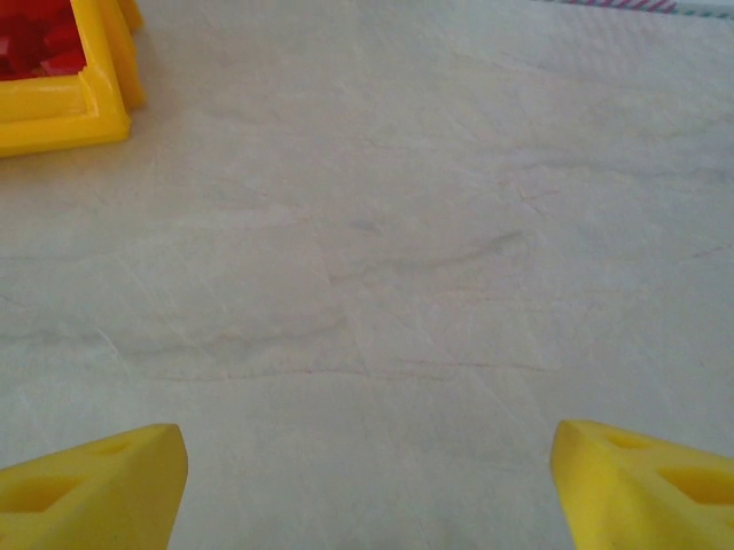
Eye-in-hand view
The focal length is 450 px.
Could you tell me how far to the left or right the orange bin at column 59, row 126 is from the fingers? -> Centering the tool tip on the orange bin at column 59, row 126 calls for a sideways translation of 146 millimeters left.
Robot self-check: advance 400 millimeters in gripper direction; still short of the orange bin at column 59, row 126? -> no
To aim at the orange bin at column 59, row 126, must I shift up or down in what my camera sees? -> Aiming the end effector at the orange bin at column 59, row 126 requires, in the camera image, a move up.
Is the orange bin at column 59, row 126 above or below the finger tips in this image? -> The orange bin at column 59, row 126 appears above the finger tips in the image.
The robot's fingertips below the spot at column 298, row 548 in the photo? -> No.
